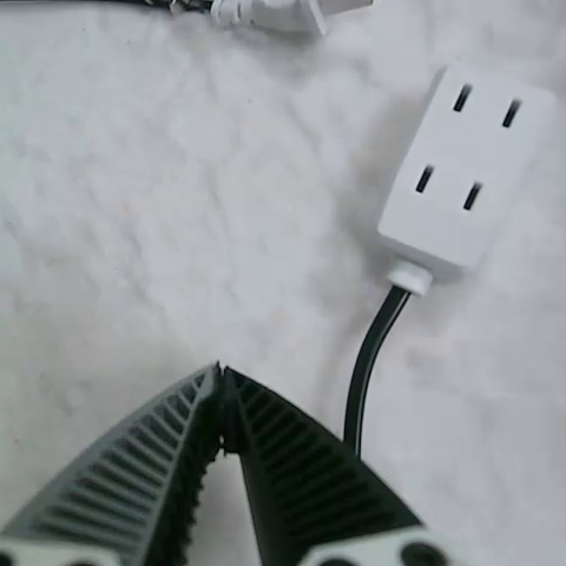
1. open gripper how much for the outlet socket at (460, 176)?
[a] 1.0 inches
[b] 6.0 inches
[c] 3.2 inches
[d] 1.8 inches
a
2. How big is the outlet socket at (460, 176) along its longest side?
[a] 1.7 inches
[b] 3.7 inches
a
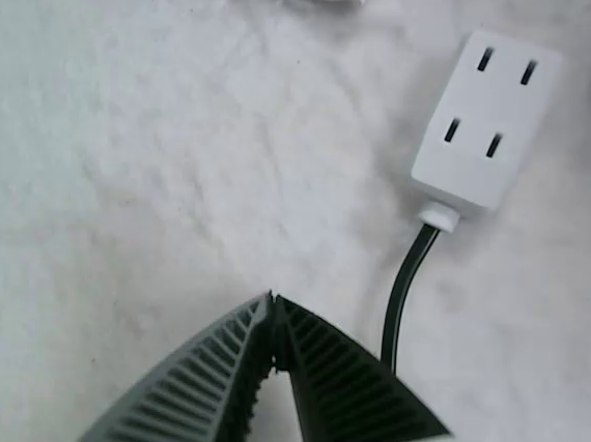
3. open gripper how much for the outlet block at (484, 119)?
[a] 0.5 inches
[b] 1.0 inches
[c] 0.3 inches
b
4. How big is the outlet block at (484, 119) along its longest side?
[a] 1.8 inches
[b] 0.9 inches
a
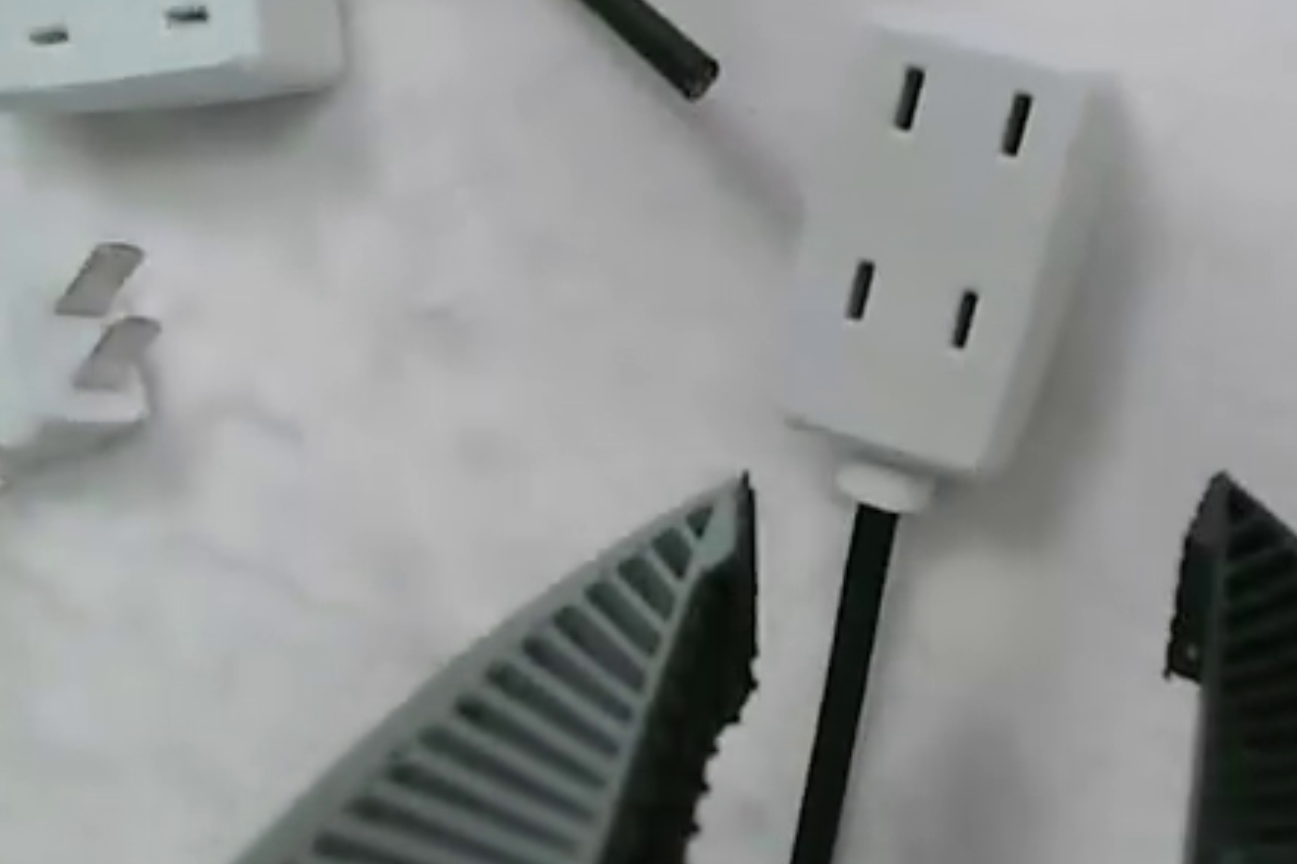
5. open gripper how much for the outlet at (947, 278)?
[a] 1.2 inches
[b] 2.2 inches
a
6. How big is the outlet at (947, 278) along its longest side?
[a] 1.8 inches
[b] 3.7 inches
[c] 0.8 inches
a
